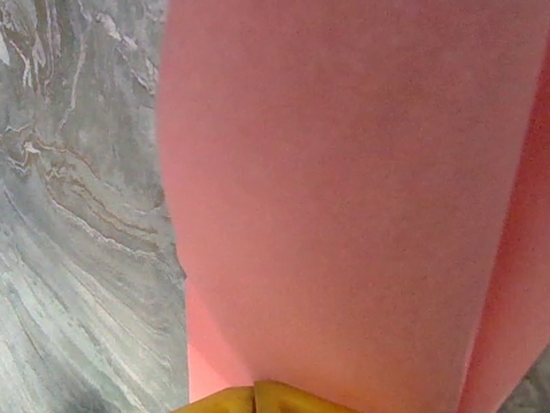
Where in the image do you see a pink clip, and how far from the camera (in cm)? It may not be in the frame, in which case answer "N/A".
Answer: N/A
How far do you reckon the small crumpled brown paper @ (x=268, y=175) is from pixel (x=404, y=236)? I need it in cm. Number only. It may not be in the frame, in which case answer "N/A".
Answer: N/A
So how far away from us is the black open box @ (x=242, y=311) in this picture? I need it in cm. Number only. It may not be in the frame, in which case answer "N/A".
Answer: N/A
